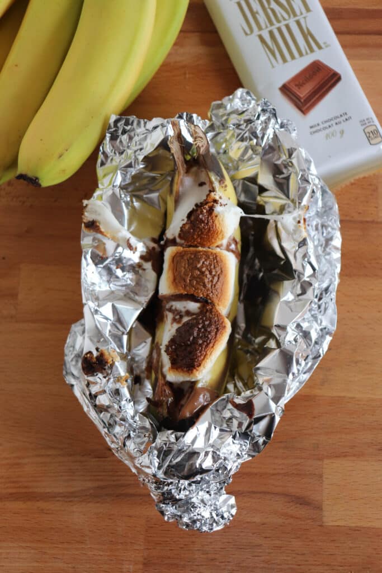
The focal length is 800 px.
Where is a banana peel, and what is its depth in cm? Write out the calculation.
Pixel: (215, 378)
Edges: (181, 426), (199, 128)
Size in pixels = √((199 − 181)² + (426 − 128)²) = 299 px
Real size ≈ 18.1 cm
Depth = focal length × real size / size in pixels = 800 × 18.1 / 299 = 48.4 cm
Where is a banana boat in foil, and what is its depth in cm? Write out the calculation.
Pixel: (191, 283)
Edges: (189, 425), (196, 127)
Size in pixels = √((196 − 189)² + (425 − 127)²) = 298 px
Real size ≈ 18.0 cm
Depth = focal length × real size / size in pixels = 800 × 18.0 / 298 = 48.3 cm
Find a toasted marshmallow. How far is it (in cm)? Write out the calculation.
Pixel: (192, 339)
Edges: (178, 381), (204, 303)
Size in pixels = √((204 − 178)² + (381 − 303)²) = 82 px
Real size ≈ 4.9 cm
Depth = focal length × real size / size in pixels = 800 × 4.9 / 82 = 47.8 cm
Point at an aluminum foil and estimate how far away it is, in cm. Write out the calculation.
Pixel: (263, 305)
Edges: (170, 519), (243, 92)
Size in pixels = √((243 − 170)² + (519 − 92)²) = 433 px
Real size ≈ 27.2 cm
Depth = focal length × real size / size in pixels = 800 × 27.2 / 433 = 50.3 cm
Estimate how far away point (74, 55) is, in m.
0.495
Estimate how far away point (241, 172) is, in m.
0.523
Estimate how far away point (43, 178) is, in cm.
49.7
